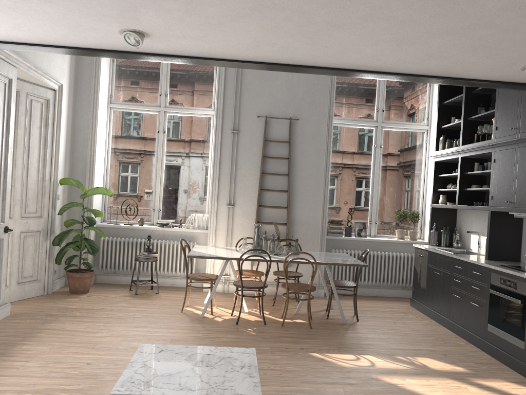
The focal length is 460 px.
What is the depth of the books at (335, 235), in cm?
758.1
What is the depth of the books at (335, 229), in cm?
759.6
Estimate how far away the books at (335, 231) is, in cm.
758.0
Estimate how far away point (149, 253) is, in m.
6.84
